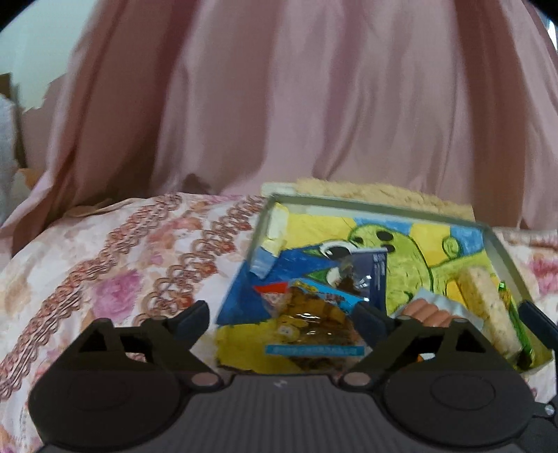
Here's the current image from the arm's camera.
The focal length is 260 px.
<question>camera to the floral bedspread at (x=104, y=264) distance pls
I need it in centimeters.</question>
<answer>30.9 centimeters</answer>
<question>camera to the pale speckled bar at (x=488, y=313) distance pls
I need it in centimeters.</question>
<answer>20.3 centimeters</answer>
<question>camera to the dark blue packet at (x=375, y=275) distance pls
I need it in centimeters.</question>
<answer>26.9 centimeters</answer>
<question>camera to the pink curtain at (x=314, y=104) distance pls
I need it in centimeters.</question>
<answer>46.0 centimeters</answer>
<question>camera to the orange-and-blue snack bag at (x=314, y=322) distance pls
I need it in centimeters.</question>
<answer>20.3 centimeters</answer>
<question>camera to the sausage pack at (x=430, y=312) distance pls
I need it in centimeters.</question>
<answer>20.0 centimeters</answer>
